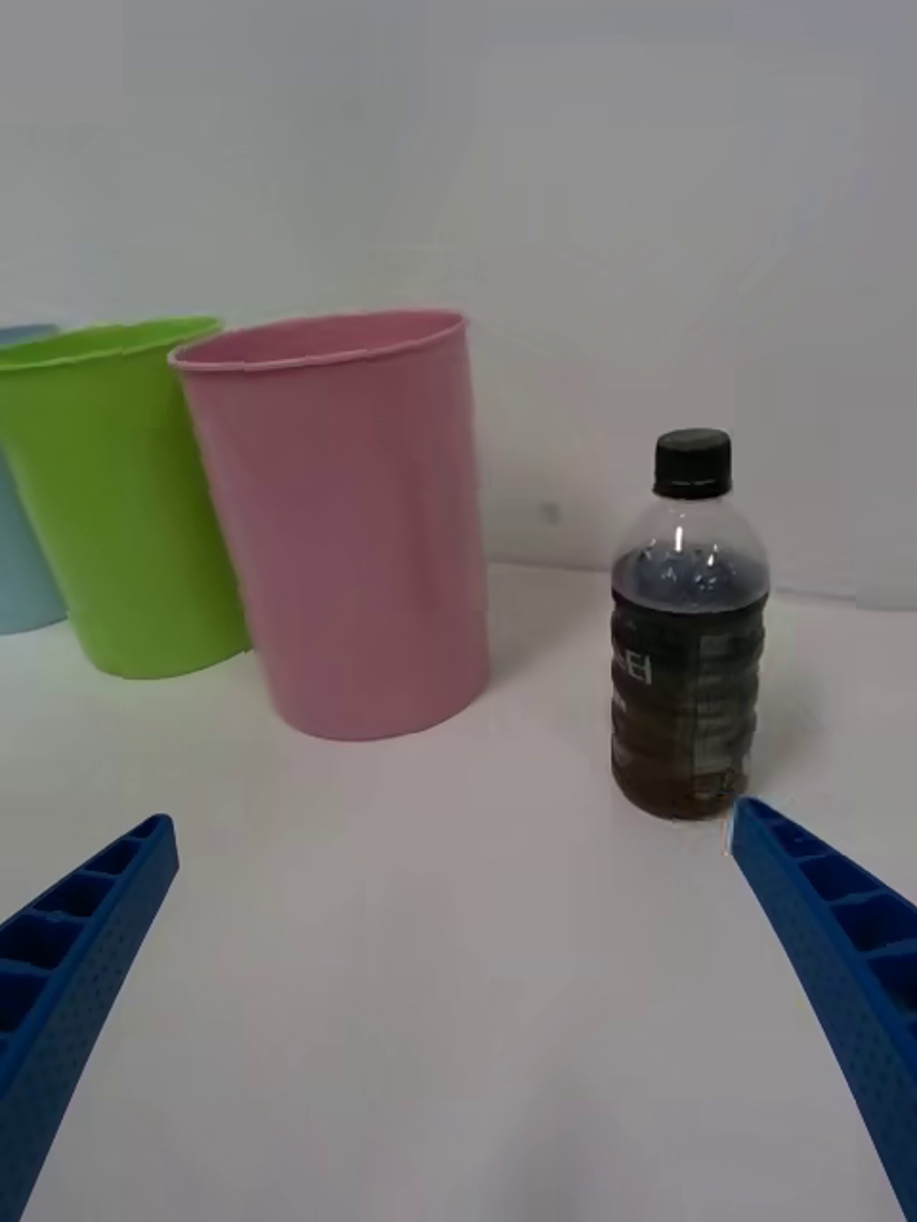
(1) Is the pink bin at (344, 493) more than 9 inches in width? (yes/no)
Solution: no
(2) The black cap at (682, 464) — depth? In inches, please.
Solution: 11.8 inches
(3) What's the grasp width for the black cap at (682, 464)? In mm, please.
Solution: 29 millimeters
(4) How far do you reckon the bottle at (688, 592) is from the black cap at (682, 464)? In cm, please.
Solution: 5.3 centimeters
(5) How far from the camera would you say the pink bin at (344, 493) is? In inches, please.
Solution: 14.9 inches
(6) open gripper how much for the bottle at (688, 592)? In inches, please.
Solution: 2.5 inches
